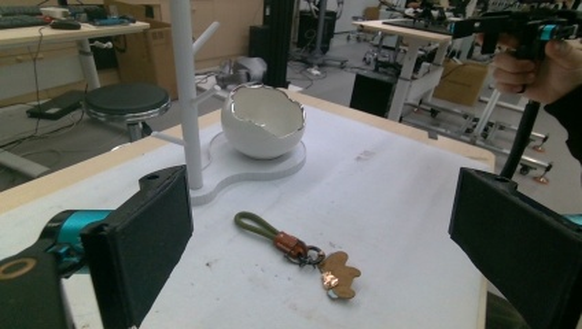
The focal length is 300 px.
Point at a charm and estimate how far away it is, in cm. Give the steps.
Location: (338, 274)
Endpoints: (326, 260), (353, 295)
Size in pixels = √((353 - 326)² + (295 - 260)²) = 44 px
Real size ≈ 4.7 cm
Distance = focal length · real size / size in pixels = 300 · 4.7 / 44 = 32.0 cm
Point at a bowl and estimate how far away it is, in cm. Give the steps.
Location: (261, 115)
Endpoints: (221, 122), (304, 122)
Size in pixels = 304 - 221 = 83 px
Real size ≈ 13.3 cm
Distance = focal length · real size / size in pixels = 300 · 13.3 / 83 = 48.1 cm
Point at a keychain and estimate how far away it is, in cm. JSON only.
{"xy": [304, 255], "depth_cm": 33.1}
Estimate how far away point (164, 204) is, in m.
0.071
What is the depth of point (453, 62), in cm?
283.4
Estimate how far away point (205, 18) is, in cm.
295.2
